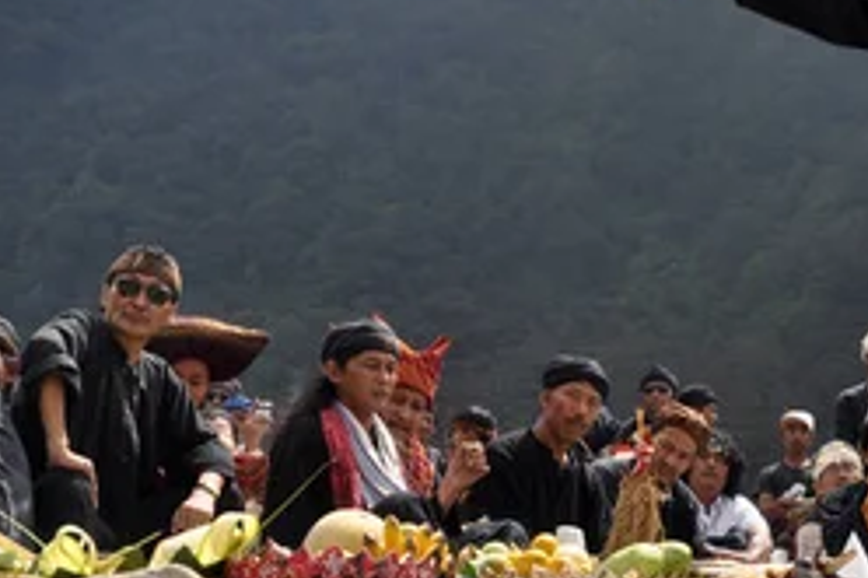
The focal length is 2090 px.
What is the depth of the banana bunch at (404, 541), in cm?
557.4
